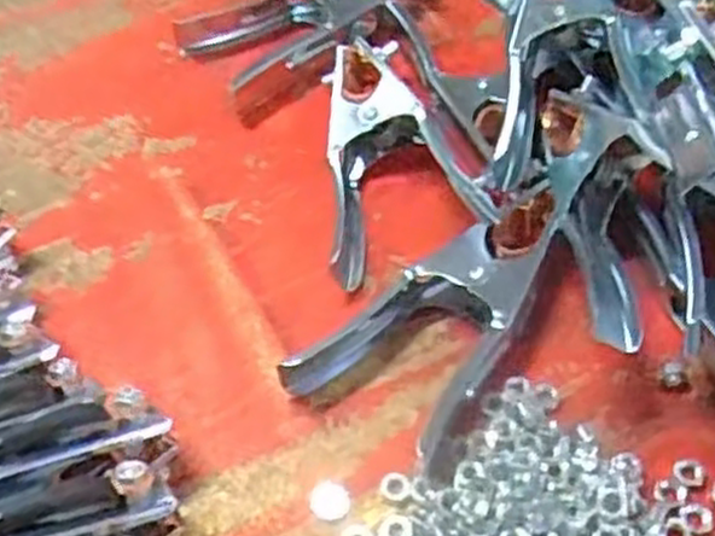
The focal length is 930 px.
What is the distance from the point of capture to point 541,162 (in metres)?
0.46

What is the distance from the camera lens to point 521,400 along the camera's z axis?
0.40 meters

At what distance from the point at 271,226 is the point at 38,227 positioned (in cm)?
12.5

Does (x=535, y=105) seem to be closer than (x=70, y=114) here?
Yes

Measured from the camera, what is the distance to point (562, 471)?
37.0cm

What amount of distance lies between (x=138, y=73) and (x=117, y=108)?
0.03 m

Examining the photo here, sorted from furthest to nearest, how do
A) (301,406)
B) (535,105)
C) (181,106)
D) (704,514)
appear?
(181,106)
(535,105)
(301,406)
(704,514)

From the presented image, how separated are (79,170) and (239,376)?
0.17 metres

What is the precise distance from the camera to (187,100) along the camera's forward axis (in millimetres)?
547

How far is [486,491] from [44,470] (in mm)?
171

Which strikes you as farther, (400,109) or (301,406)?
(400,109)

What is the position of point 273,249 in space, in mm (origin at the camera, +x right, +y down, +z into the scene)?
(-42, -9, 470)

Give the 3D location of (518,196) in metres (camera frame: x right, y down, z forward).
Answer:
(0.078, -0.035, 0.449)

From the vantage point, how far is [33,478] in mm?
357

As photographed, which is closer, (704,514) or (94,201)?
(704,514)

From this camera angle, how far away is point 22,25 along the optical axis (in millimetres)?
604

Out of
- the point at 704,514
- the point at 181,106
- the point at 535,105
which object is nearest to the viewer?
the point at 704,514

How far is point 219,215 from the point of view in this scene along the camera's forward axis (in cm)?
48.7

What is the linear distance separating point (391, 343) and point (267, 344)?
0.192 ft

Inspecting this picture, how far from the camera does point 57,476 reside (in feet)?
1.18

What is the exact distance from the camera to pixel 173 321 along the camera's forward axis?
0.45m

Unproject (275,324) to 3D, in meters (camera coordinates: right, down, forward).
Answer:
(-0.039, 0.027, 0.443)

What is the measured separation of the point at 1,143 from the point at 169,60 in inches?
4.30
